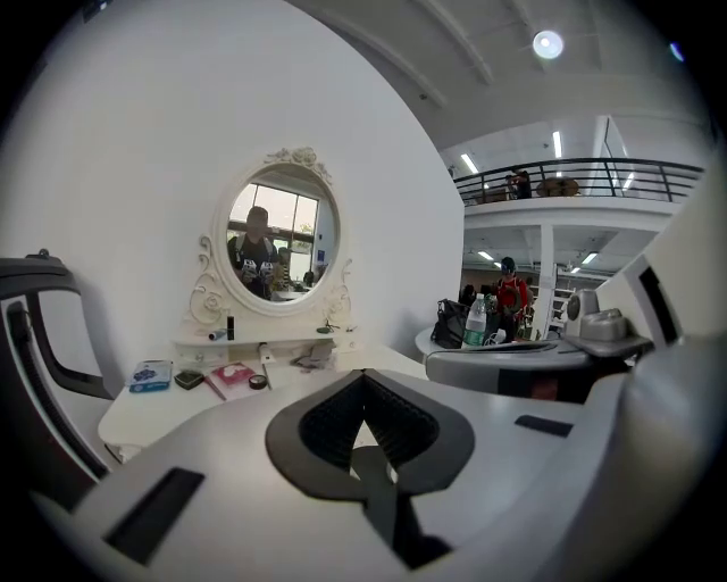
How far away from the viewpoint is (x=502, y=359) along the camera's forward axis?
0.238 ft

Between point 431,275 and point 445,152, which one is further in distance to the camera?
point 445,152

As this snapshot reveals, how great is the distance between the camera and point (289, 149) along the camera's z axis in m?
0.55

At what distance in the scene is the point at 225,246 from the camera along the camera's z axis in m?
0.49

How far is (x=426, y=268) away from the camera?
4.050 feet

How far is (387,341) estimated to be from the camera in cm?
106.1

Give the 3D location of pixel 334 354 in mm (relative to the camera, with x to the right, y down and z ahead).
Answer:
(-104, 240, 616)

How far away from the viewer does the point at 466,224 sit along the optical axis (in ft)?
11.18

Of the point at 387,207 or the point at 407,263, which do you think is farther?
the point at 407,263

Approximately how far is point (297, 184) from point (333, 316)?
593 mm

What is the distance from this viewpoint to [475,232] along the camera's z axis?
144.10 inches

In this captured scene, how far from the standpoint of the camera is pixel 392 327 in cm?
106.9

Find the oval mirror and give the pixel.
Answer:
[281, 241]

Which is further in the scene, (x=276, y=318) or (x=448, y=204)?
(x=448, y=204)

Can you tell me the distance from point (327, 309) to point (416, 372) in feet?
1.49

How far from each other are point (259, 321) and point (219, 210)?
42.3 centimetres

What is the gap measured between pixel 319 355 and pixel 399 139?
4.425 feet

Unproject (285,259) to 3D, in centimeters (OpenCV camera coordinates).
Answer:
(-30.4, -12.0, 64.3)
